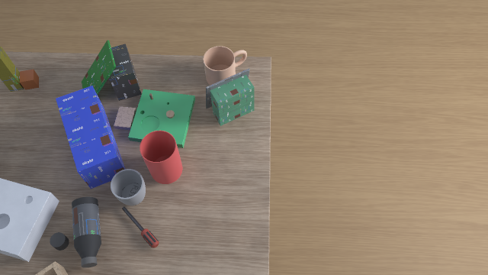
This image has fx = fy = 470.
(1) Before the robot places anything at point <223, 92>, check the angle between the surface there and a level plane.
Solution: 0°
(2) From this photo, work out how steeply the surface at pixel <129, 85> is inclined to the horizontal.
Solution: 90°
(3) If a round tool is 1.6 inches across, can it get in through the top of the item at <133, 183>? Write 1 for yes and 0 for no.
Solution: 1
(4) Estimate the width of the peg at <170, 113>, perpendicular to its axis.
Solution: 0.7 inches
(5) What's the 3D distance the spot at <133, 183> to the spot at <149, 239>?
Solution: 5.6 inches
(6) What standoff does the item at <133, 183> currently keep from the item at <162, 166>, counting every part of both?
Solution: 0.8 inches
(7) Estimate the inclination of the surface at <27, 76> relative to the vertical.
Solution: 90°
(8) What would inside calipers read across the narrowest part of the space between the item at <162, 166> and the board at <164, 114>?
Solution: 0.9 inches
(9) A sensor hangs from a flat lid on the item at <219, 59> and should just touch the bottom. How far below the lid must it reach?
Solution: 2.8 inches
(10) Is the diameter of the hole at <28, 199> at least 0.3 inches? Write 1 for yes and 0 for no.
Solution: 1
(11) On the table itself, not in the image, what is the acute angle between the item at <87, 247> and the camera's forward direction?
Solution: 12°
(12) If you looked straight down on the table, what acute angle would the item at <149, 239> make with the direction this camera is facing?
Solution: 42°
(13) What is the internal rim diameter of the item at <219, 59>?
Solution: 2.8 inches
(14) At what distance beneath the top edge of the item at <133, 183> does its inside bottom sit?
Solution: 2.2 inches
